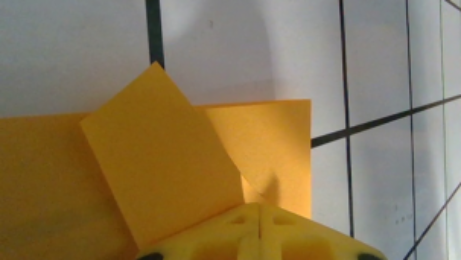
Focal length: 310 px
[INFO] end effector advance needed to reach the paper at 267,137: 15 millimeters
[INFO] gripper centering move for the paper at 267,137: right 4 millimeters, up 20 millimeters
